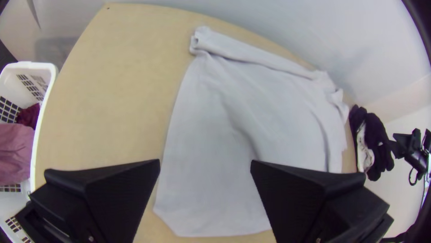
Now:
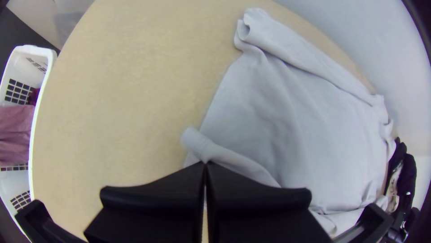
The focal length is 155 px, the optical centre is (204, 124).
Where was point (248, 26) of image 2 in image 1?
[197, 39]
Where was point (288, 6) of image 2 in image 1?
[227, 20]
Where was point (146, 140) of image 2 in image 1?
[139, 115]
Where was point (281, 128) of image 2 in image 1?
[227, 98]
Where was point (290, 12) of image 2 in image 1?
[229, 24]
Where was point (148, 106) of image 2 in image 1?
[138, 94]
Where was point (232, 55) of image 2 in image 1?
[189, 58]
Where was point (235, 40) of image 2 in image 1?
[190, 49]
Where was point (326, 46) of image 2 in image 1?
[259, 43]
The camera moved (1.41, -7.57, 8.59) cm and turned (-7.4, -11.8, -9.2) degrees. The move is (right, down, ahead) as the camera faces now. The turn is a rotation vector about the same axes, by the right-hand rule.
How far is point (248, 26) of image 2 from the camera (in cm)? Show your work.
Same point in image 1: (197, 39)
Lens distortion: too large to triangulate
Estimated depth ~ 17.1 cm
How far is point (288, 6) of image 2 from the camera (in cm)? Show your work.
Same point in image 1: (227, 20)
Lens distortion: too large to triangulate
Estimated depth ~ 20.7 cm
